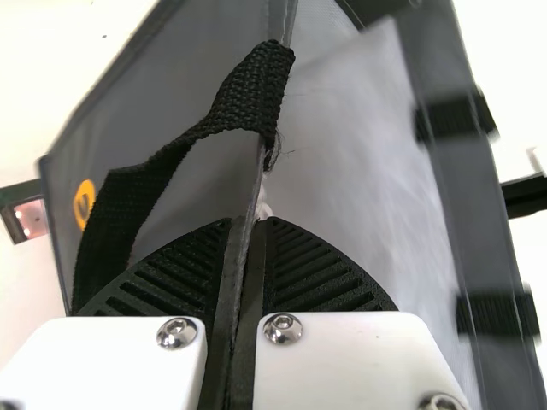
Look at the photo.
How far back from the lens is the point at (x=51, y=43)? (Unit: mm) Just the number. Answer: 460
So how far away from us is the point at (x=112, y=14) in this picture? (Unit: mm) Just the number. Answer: 505
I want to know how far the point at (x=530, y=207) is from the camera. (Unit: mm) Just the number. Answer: 359
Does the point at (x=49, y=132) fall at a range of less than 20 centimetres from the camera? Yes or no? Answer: No
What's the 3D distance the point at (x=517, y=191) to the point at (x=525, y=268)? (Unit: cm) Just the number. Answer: 9.8
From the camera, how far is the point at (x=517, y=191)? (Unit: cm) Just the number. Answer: 36.3
